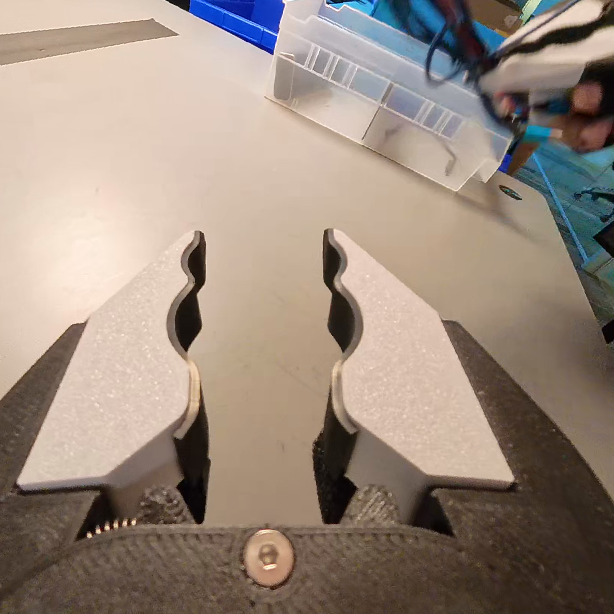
Operator: From this vantage point, how far off is point (x=155, y=365) (cm)?
Robot: Looks like 8.0 cm.
Operator: If you measured from the camera, how much farther would point (x=545, y=171) be than point (x=219, y=281) (cm)?
Robot: Approximately 428.2 cm.
Operator: quick q: point (x=126, y=134) under 22 cm from the cam?
Robot: nope
Operator: Determine the distance from point (x=520, y=280) to point (x=206, y=389). Measure in cm.
Robot: 34.0 cm
Operator: Tell me the distance between point (x=219, y=281) and point (x=545, y=171). Measure in cm.
Robot: My estimate is 515.6 cm.
Operator: Depth reading at point (x=272, y=171) (cm)?
Robot: Depth: 37.0 cm.
